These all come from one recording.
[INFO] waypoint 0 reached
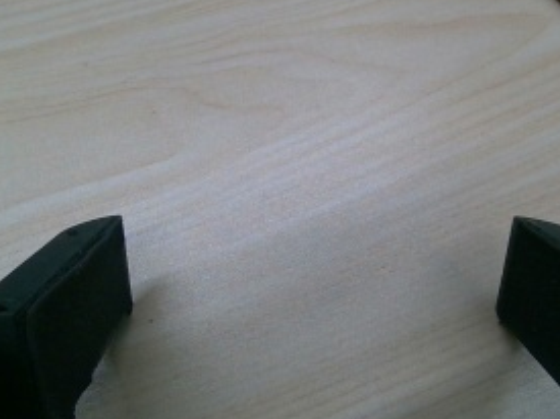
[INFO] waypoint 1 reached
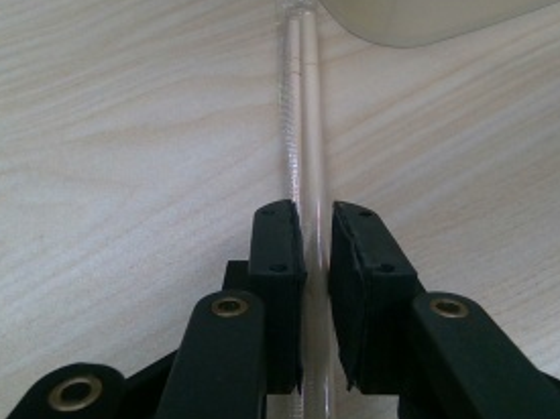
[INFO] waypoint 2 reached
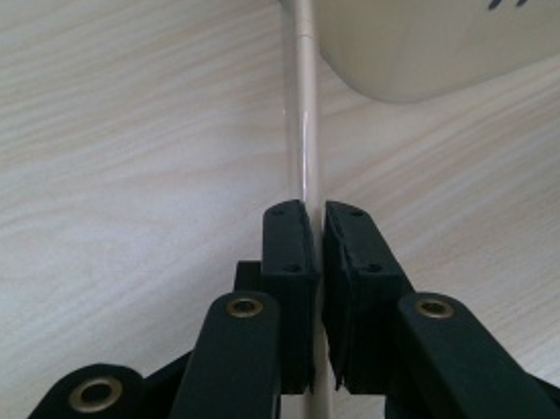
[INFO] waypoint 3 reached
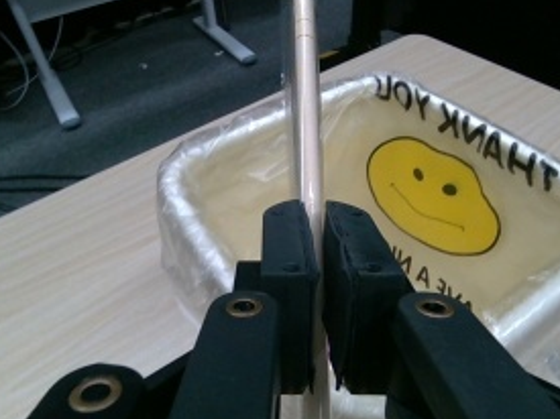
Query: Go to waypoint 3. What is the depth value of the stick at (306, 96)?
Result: 0.130 m
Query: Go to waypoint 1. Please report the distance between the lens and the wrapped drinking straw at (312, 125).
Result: 0.140 m
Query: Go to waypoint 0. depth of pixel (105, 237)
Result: 0.081 m
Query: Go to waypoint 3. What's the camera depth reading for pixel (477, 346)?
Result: 0.063 m
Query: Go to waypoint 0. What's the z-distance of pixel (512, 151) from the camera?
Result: 0.123 m
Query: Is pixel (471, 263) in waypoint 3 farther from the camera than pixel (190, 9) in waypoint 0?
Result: yes
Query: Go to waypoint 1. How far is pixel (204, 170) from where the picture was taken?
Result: 0.135 m
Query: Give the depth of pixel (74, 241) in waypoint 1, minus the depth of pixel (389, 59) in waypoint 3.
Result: -0.452 m
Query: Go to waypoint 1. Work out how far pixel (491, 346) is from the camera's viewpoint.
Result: 0.061 m
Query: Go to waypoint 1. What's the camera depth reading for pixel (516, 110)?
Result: 0.146 m
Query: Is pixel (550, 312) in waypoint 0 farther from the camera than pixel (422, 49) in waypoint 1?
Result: no
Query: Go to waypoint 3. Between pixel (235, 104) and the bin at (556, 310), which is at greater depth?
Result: pixel (235, 104)
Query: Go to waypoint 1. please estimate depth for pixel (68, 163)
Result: 0.135 m
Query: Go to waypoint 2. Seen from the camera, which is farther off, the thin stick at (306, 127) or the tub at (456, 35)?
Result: the tub
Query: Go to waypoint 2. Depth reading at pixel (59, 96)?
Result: 0.173 m
